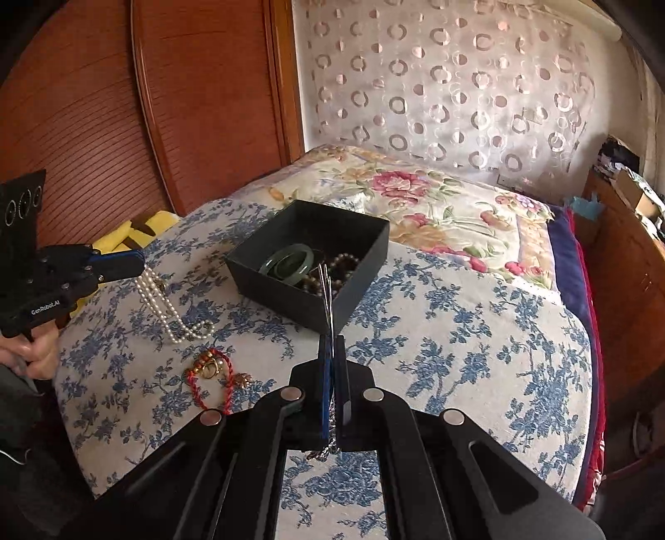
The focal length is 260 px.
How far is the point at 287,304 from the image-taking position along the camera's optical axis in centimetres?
23.4

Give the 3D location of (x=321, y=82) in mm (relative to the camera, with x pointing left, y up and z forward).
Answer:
(87, 1696, 1708)

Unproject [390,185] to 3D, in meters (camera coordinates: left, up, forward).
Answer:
(-0.264, 0.424, 1.076)

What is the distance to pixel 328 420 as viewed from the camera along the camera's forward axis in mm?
78

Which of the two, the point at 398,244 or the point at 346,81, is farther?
the point at 346,81

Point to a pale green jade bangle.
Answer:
(289,260)

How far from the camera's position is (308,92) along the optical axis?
5.995ft

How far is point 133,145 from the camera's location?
606 mm

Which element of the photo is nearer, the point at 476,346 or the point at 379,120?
the point at 476,346

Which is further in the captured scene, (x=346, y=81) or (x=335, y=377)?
(x=346, y=81)

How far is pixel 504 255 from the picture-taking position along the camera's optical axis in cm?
71.0

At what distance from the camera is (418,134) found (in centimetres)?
168.9

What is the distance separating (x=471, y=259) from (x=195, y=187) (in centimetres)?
106.1

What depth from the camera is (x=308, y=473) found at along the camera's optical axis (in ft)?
0.498

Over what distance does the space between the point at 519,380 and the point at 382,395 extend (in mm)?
197

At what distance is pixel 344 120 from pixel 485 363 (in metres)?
2.228

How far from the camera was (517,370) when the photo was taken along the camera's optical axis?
7.41 inches

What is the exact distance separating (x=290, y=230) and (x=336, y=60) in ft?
6.869
